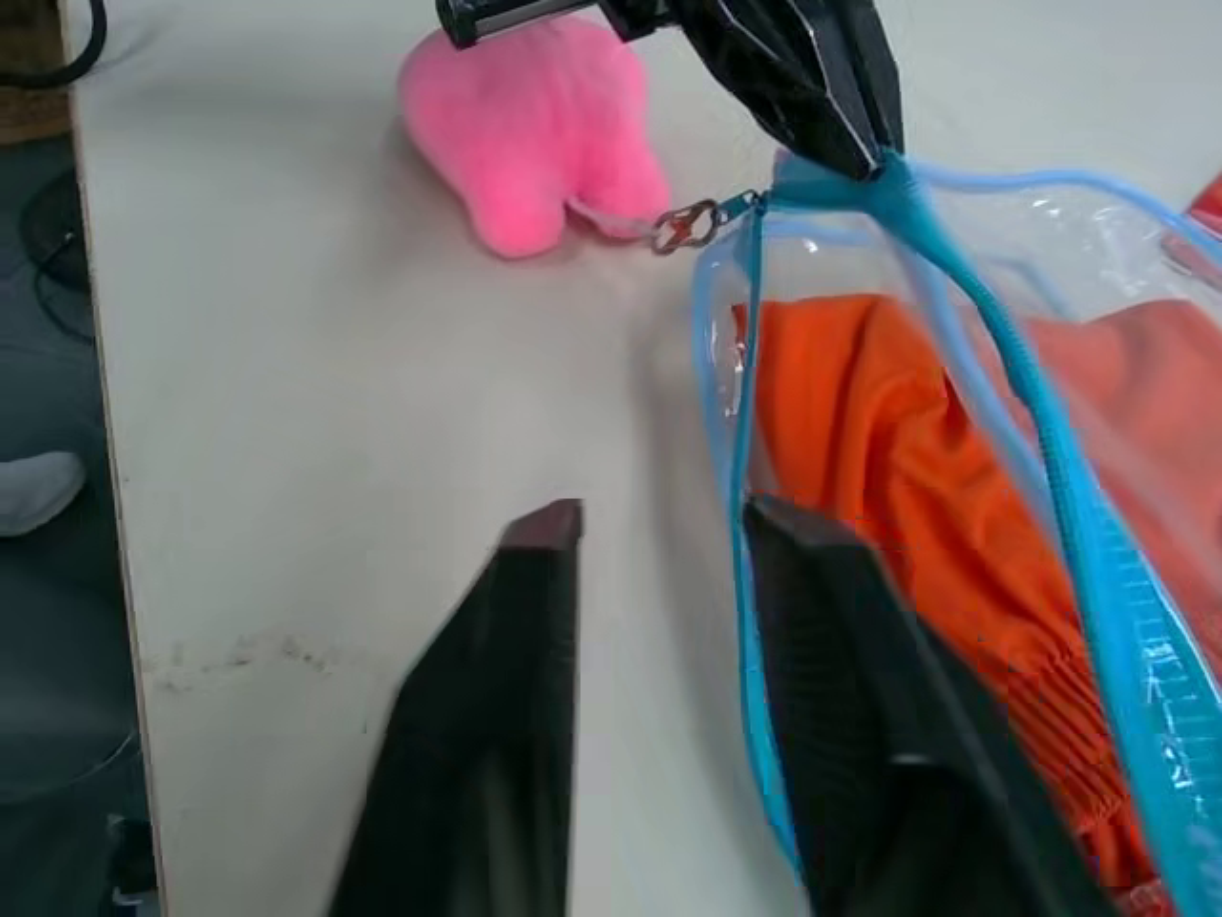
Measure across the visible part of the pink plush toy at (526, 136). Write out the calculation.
Actual span ≈ 7.7 cm
Endpoints: (424, 156), (645, 113)
Span in the image = √((645 − 424)² + (156 − 113)²) = 225 px
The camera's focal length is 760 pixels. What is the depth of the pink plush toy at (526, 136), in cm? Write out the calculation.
Distance = focal length × actual span / span in the image = 760 × 7.7 / 225 = 26.0 cm
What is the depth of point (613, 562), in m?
0.20
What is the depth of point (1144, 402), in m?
0.23
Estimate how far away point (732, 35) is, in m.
0.15
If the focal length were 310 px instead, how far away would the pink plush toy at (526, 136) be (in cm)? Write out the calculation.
Distance = focal length × actual span / span in the image = 310 × 7.7 / 225 = 10.6 cm
